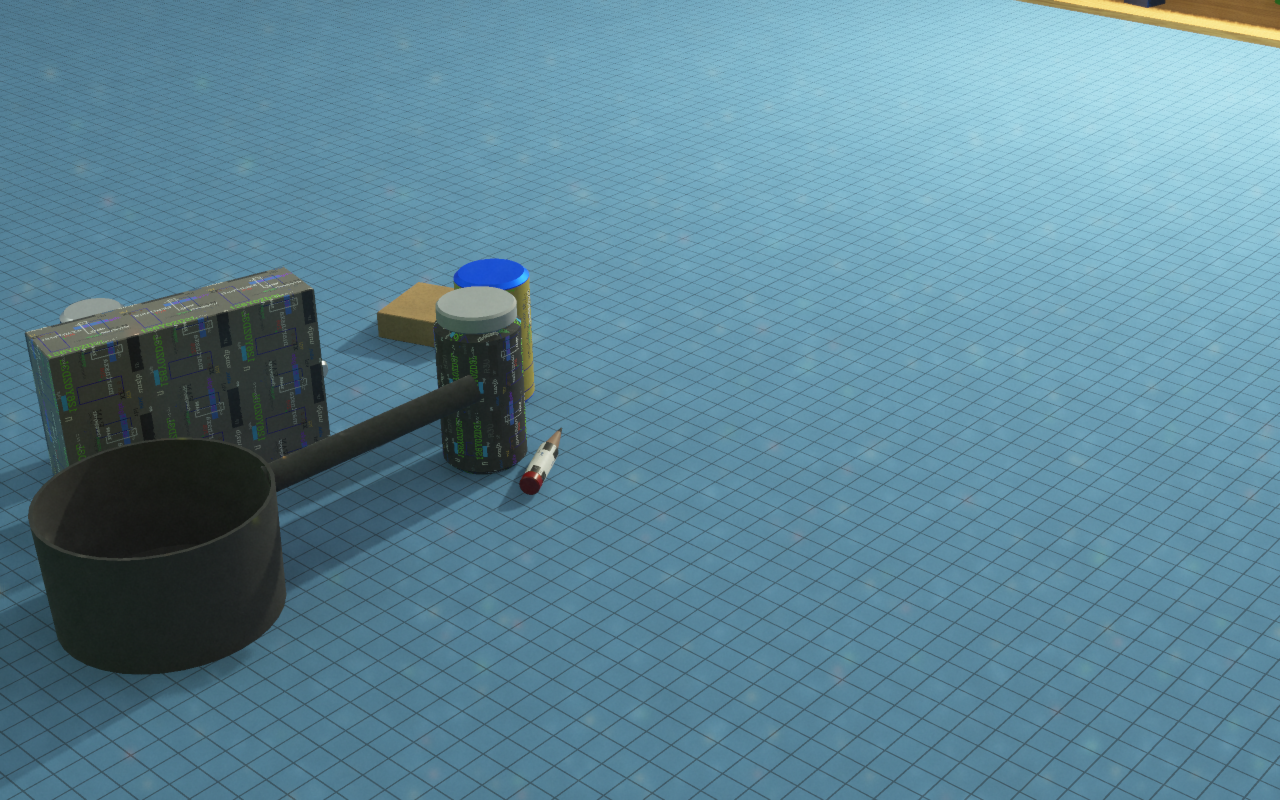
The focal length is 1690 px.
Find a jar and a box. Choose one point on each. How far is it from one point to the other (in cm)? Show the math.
Jar: at (496, 366), depth ≈ 136.1 cm
Box: at (186, 371), depth ≈ 132.5 cm
Offset in the image plane ≈ 23.9 cm
Depth offset = 136.1 - 132.5 = 3.6 cm
Distance = √(offset in the image plane² + depth offset²) = √(23.9² + 3.6²) = 24.2 cm
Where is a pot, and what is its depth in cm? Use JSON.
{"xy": [178, 513], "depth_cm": 129.9}
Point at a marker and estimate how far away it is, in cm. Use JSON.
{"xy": [540, 465], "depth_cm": 138.8}
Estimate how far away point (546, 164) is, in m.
2.085
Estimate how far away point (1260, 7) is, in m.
2.650
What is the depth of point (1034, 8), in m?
2.708
